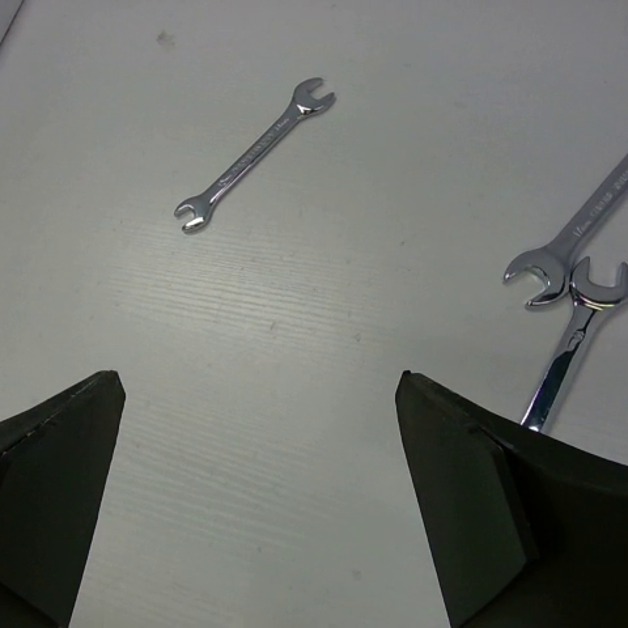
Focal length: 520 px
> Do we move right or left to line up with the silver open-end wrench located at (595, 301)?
right
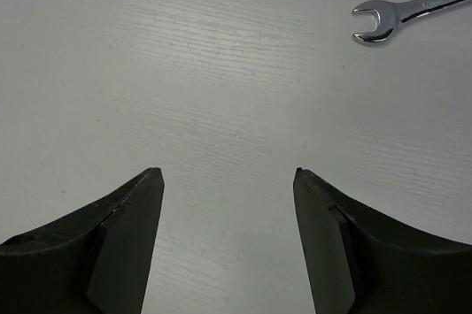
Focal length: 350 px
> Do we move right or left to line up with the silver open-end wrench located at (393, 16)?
right
